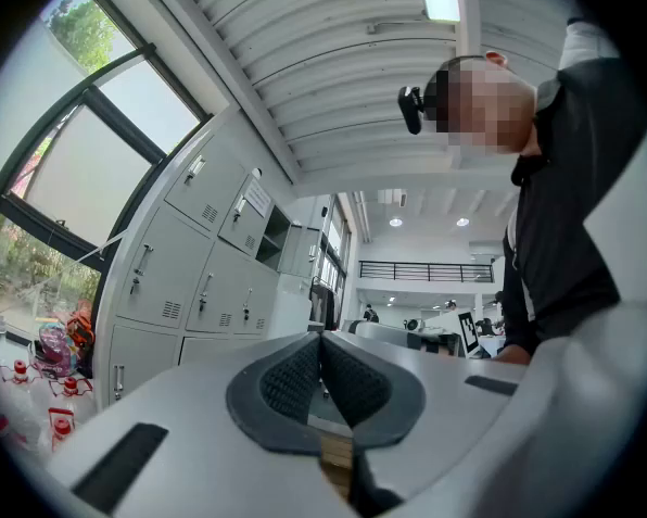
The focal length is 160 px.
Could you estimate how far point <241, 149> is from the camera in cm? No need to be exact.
The camera depth at point <241, 149> is 127 cm.
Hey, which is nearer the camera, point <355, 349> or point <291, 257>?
Weighing point <355, 349> against point <291, 257> for camera distance, the nearer is point <355, 349>.
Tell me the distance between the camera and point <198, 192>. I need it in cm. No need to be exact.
Point <198, 192> is at a depth of 59 cm.
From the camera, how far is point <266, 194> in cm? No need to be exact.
Point <266, 194> lies at roughly 101 cm from the camera.
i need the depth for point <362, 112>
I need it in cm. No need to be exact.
The distance between the lens and point <362, 112> is 127 cm.
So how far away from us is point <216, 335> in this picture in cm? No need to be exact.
Seen from the camera, point <216, 335> lies at a depth of 69 cm.
